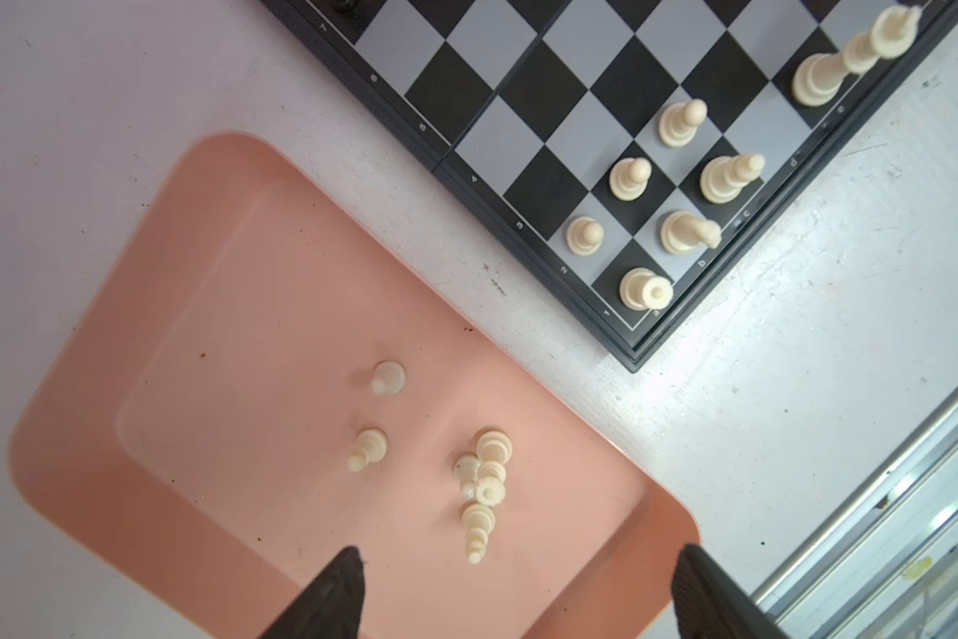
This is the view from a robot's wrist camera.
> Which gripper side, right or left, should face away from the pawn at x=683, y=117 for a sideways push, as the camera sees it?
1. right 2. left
2. left
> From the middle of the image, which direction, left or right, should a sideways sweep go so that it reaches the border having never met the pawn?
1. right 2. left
2. left
